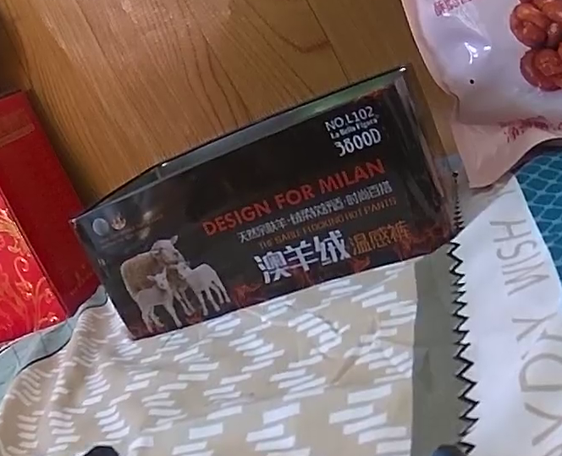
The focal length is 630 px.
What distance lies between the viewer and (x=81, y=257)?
0.54m

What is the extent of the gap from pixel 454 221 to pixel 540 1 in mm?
131

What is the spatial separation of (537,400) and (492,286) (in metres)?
0.08

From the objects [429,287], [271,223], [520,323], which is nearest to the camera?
[520,323]

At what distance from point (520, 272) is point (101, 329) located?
0.928 feet

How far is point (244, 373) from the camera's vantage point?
0.27 meters

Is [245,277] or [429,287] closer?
[429,287]

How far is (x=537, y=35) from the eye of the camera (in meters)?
0.31

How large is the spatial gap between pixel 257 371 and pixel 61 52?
1.261 feet

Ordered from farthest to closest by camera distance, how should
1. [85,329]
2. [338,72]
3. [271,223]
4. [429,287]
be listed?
[338,72], [85,329], [271,223], [429,287]

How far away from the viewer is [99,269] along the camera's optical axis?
1.156 feet

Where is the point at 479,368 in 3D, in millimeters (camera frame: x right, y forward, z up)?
(65, 195, -45)

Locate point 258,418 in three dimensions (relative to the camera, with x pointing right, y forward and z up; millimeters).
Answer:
(-8, 221, -69)

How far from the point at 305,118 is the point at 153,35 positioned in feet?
0.84

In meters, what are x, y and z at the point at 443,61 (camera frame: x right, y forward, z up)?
(0.092, 0.344, 0.097)

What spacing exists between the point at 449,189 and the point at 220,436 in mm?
187

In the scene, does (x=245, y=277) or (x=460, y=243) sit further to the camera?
(x=245, y=277)

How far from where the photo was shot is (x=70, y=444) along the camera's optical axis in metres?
0.27

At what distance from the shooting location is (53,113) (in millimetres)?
545

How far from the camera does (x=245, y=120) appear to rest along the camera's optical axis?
52.5cm

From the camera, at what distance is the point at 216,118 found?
52.5 centimetres

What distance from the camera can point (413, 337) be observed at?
0.23 metres

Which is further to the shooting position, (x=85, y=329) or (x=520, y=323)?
(x=85, y=329)
